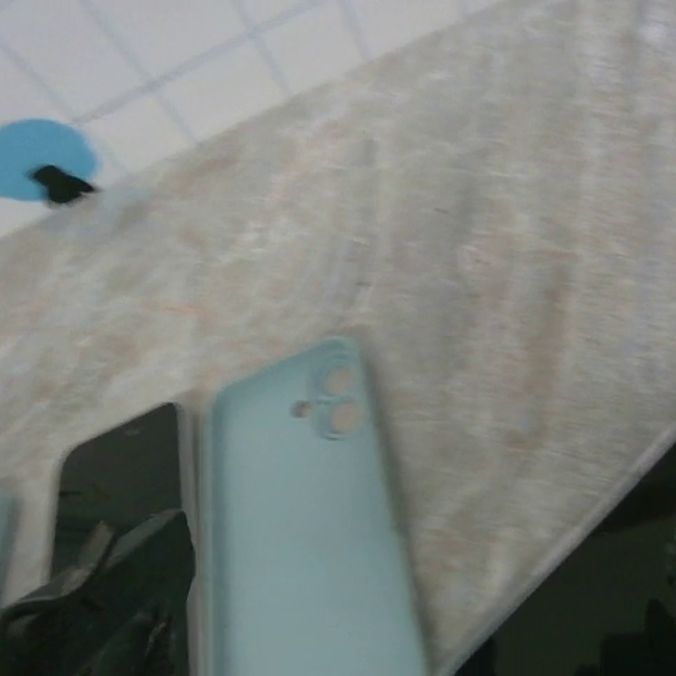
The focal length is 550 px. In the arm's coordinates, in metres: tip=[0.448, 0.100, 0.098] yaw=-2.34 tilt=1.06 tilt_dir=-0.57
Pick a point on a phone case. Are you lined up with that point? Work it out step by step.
Phone case: at (310, 597)
Going straight down, the gripper lands at: (523, 597)
Offset right in the image ≈ -0.076 m
Offset up in the image ≈ 0.005 m
Image right, in the arm's axes = (cos(yaw), sin(yaw)) = (cos(-2.34), sin(-2.34)) = (-0.696, -0.718)
Image up, in the arm's axes = (-sin(yaw), cos(yaw)) = (0.718, -0.696)
Move = offset right × image right + offset up × image up = -0.076 × (-0.696, -0.718) + 0.005 × (0.718, -0.696) = (0.056, 0.051) m
Goal = tip + move = (0.448, 0.100) + (0.056, 0.051) = (0.504, 0.151) m
Distance to move = √(0.056² + 0.051²) = 0.076 m
Lined up (within 0.02 m)? 0.076 ≥ 0.02, so no
